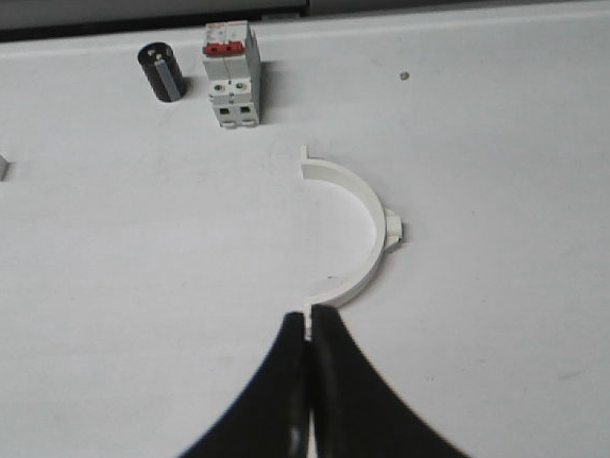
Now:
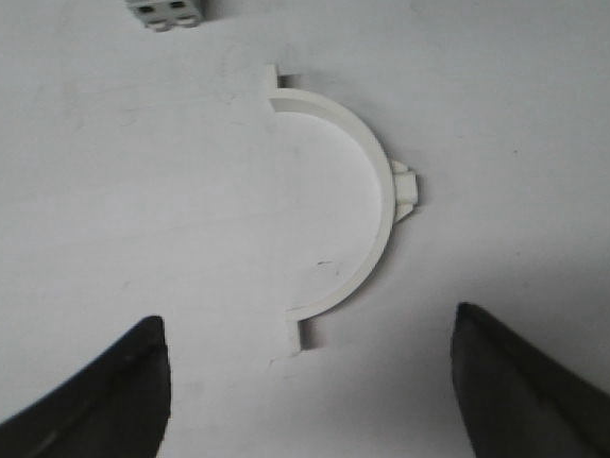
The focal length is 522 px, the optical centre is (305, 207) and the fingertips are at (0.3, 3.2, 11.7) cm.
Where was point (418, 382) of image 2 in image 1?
[400, 364]
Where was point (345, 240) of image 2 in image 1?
[348, 262]
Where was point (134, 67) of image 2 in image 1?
[208, 148]
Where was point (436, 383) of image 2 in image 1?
[413, 364]
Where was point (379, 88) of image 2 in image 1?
[378, 168]
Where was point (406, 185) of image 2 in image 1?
[393, 223]
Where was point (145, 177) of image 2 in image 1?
[206, 215]
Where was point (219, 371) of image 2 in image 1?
[246, 348]
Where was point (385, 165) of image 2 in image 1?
[380, 211]
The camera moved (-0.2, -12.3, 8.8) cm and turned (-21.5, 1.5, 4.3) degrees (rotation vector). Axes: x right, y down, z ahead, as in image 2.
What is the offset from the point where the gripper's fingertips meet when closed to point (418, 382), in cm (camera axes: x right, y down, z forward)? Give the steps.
Same point in image 1: (400, 364)
Lens distortion: small
Corrected for the turn = (400, 364) rotated by (21.5, -1.5, -4.3) degrees = (386, 157)
Parallax in y = 157 - 382 = -225 px
Pixels from centre = 157 - 207 = -50 px
Depth = (focal length * move down - pixels from centre * move ahead) / parallax = (522 * (-12.3) - (-50) * 8.8) / (-225) = (-6420.6 - (-440)) / (-225) = -5980.6 / (-225) = 26.6 cm
Right of the camera = (x - centre x) * depth / focal length = (418 - 305) * 26.6 / 522 = 5.8 cm
Down from the camera = (y - centre y) * depth / focal length = (382 - 207) * 26.6 / 522 = 8.9 cm
From the fingertips = (right, down, depth) - fingertips = (5.8, 8.9, 26.6) - (0.3, 3.2, 11.7) = (5.5, 5.7, 14.9) cm
Between the fingers? no
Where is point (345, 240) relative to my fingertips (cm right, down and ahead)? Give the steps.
Same point in image 1: (348, 262)
Lens distortion: small
Corrected for the turn = (348, 262) rotated by (21.5, -1.5, -4.3) degrees = (332, 60)
Parallax in y = 60 - 240 = -180 px
Pixels from centre = 60 - 207 = -147 px
Depth = (focal length * move down - pixels from centre * move ahead) / parallax = (522 * (-12.3) - (-147) * 8.8) / (-180) = (-6420.6 - (-1293.6)) / (-180) = -5127 / (-180) = 28.5 cm
Right of the camera = (x - centre x) * depth / focal length = (345 - 305) * 28.5 / 522 = 2.2 cm
Down from the camera = (y - centre y) * depth / focal length = (240 - 207) * 28.5 / 522 = 1.8 cm
From the fingertips = (right, down, depth) - fingertips = (2.2, 1.8, 28.5) - (0.3, 3.2, 11.7) = (1.9, -1.4, 16.8) cm
Between the fingers? no
